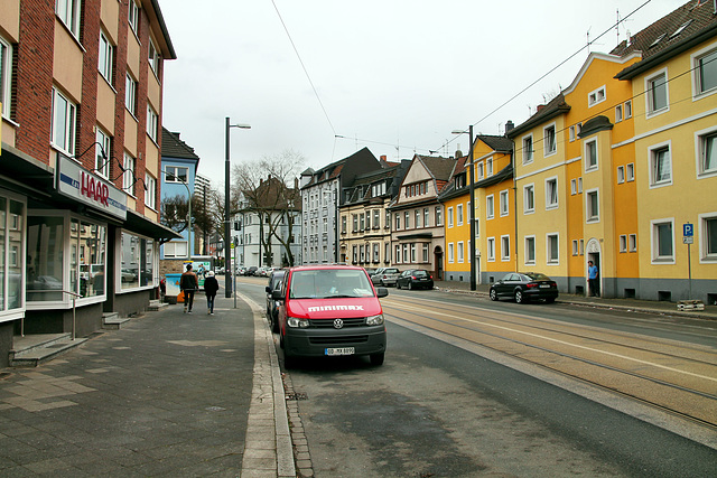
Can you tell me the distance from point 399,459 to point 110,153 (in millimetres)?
15002

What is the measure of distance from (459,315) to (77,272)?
38.6ft

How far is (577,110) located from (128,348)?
89.2 ft

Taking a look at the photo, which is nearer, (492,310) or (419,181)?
(492,310)

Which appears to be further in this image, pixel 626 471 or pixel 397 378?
pixel 397 378

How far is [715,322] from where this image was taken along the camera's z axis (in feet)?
55.3

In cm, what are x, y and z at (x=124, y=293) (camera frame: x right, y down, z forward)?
(-729, 171, 1736)

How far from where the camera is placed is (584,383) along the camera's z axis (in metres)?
7.83

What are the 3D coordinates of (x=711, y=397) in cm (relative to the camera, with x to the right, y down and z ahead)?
(434, 195, 683)

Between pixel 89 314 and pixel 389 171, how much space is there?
55.0 m

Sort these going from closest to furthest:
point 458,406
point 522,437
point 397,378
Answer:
point 522,437 < point 458,406 < point 397,378

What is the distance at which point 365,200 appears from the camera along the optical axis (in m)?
67.1

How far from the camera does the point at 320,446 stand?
5.34 metres

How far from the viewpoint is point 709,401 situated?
667 cm

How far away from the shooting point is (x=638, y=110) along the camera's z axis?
83.6 feet

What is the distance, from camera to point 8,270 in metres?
9.01

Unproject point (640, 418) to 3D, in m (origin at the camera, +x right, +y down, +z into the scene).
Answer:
(3.06, 1.95, 6.05)

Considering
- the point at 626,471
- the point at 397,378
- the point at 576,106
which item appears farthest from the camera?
the point at 576,106

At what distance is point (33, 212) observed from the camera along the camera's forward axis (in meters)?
11.4

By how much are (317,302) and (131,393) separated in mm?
3411

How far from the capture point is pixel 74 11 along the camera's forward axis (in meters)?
13.3

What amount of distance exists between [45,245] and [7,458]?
784 centimetres

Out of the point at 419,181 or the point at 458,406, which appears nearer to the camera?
the point at 458,406
